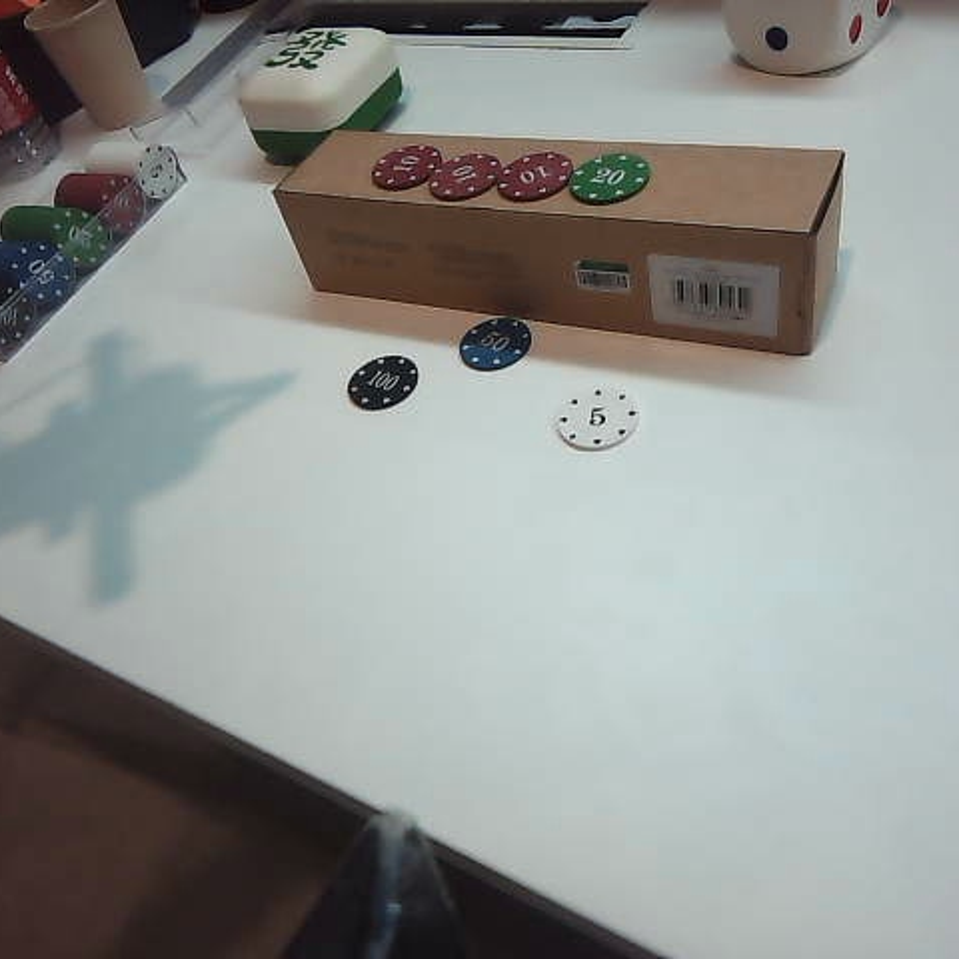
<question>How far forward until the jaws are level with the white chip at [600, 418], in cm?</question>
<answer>Approx. 32cm.</answer>
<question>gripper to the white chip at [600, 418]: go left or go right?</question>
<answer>Right.</answer>
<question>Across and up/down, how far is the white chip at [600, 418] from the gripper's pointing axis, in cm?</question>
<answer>Right by 6cm; down by 12cm.</answer>
